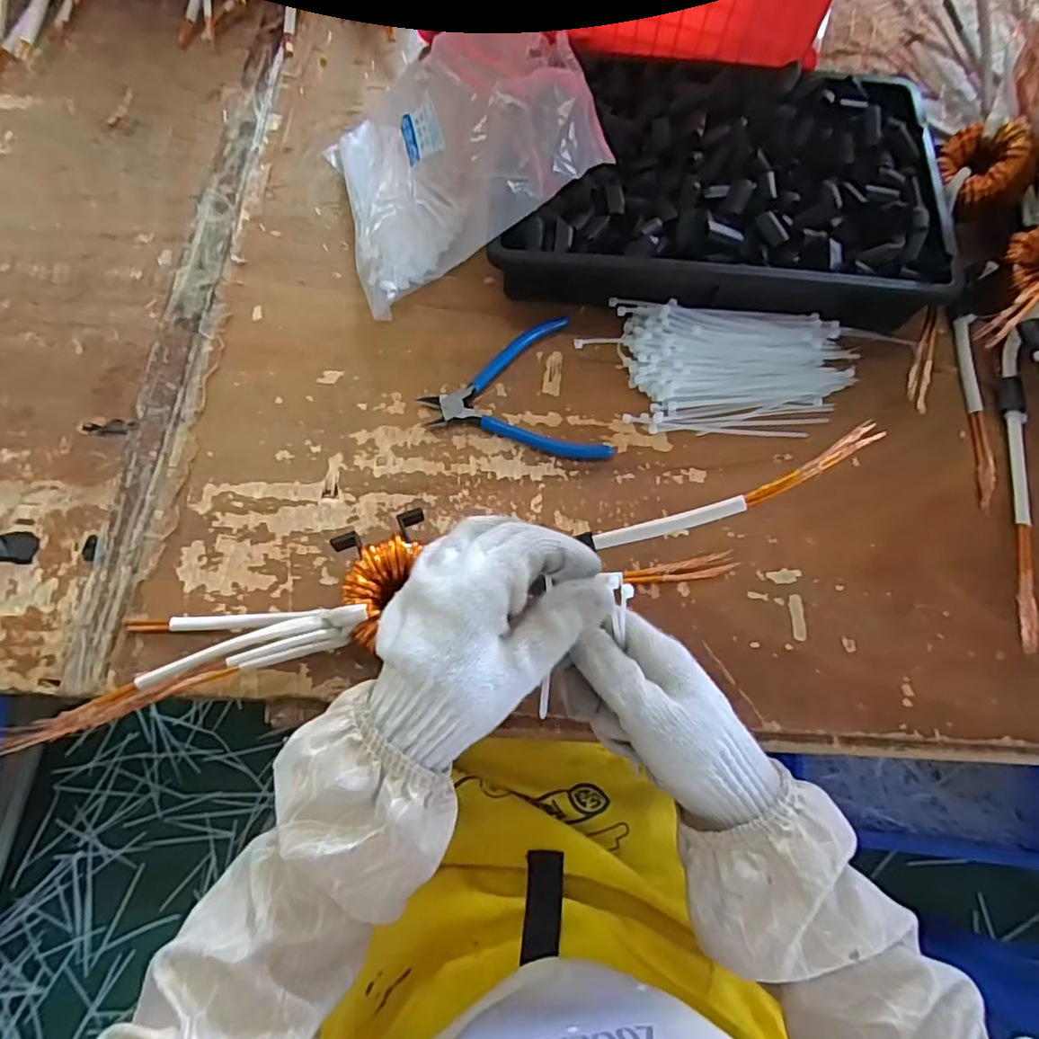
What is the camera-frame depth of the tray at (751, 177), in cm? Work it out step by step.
Edge pixels: (486, 248), (957, 289)
True size parallel to the image plane ≈ 40.8 cm
Size in pixels = √((957 - 486)² + (289 - 248)²) = 473 px
Focal length ≈ 610 px
Distance from the camera = focal length × true size / size in pixels = 610 × 40.8 / 473 = 52.6 cm
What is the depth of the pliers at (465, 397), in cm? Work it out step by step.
Edge pixels: (418, 399), (614, 453)
True size parallel to the image plane ≈ 15.9 cm
Size in pixels = √((614 - 418)² + (453 - 399)²) = 203 px
Distance from the camera = focal length × true size / size in pixels = 610 × 15.9 / 203 = 47.8 cm
